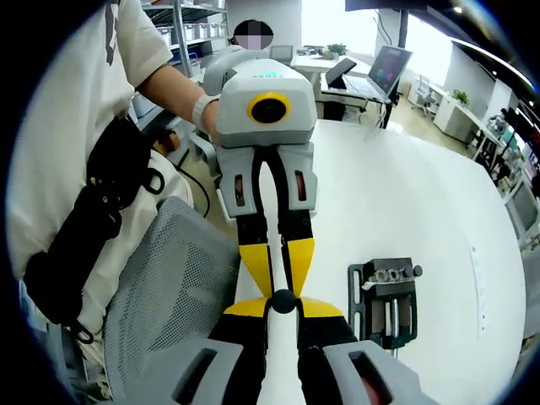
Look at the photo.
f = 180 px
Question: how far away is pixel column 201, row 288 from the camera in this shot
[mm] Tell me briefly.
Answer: The estimated depth of pixel column 201, row 288 from the camera is 251 millimetres.

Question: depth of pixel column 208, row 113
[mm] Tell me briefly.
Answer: In camera coordinates, pixel column 208, row 113 has a depth of 184 millimetres.

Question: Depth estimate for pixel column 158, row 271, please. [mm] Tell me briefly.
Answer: Pixel column 158, row 271 lies at roughly 189 millimetres from the camera.

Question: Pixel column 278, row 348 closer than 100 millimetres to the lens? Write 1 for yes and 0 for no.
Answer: 0

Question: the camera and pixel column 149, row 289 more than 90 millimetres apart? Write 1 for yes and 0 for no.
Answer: 1

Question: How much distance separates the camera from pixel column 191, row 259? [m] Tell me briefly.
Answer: The z-distance from the camera to pixel column 191, row 259 is 0.24 metres.

